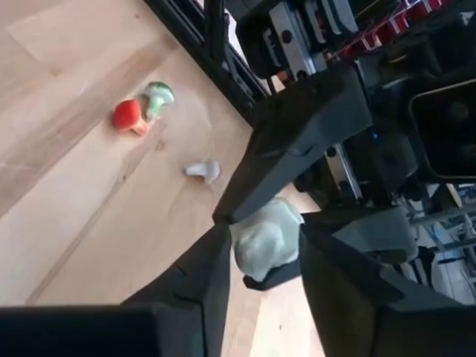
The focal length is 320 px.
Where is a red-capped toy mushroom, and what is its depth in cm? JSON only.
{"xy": [128, 120], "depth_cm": 27.1}
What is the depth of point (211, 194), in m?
0.342
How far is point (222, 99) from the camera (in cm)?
42.5
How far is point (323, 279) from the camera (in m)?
0.081
